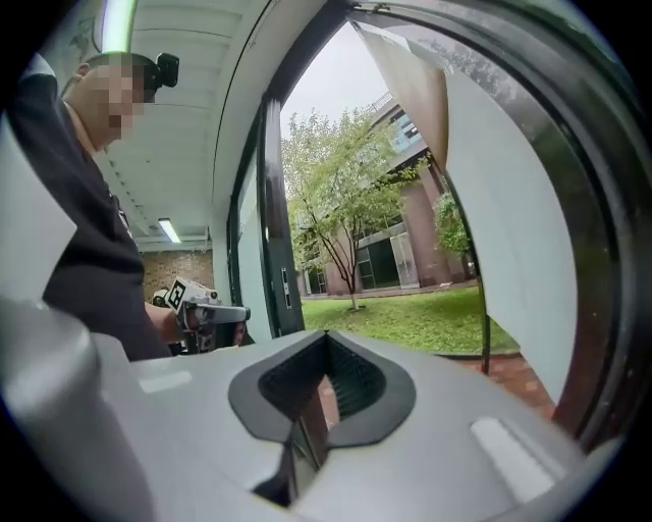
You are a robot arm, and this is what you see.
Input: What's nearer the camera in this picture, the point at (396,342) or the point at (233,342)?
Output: the point at (233,342)
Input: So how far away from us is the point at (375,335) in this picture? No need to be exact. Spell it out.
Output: two hundred fifty-two centimetres
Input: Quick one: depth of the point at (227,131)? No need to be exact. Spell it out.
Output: one hundred twenty-four centimetres
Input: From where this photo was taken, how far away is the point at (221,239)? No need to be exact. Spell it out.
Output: two hundred eighty-three centimetres
